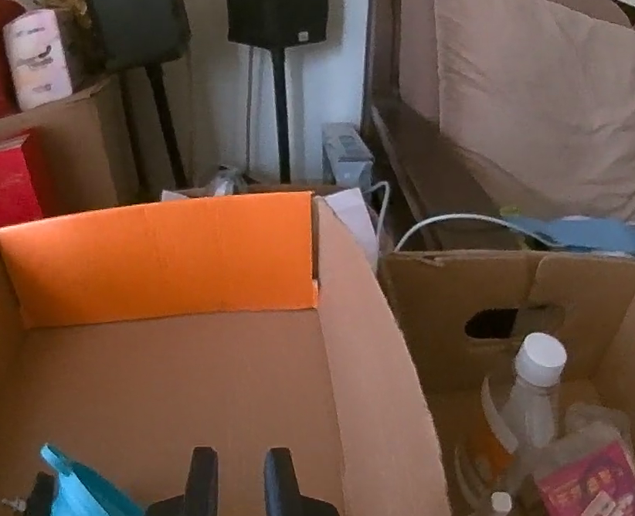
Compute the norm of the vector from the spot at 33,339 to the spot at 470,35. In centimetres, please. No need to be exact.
approx. 82 centimetres
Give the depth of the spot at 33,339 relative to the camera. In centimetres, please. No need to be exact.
approx. 31 centimetres
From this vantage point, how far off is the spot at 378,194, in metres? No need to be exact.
approx. 0.83 metres
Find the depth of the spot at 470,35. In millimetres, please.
approx. 764 millimetres
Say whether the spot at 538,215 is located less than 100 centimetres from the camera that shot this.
yes
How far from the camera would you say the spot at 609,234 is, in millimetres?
approx. 660 millimetres
